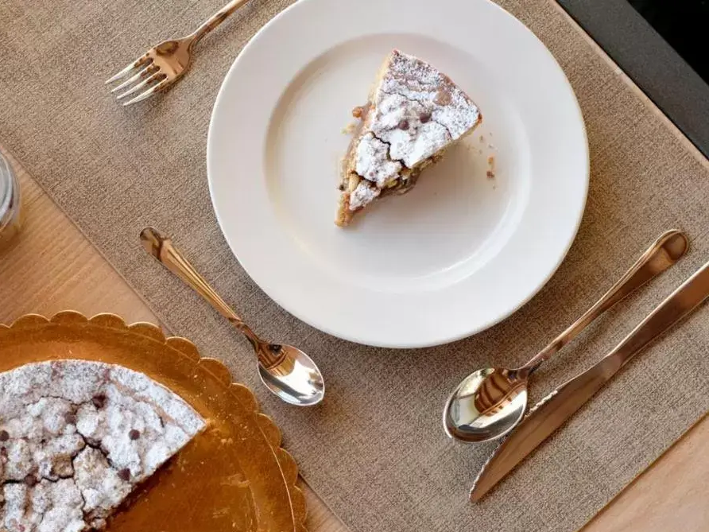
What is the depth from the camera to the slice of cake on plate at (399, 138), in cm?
107.8
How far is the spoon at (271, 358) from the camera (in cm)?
108.5
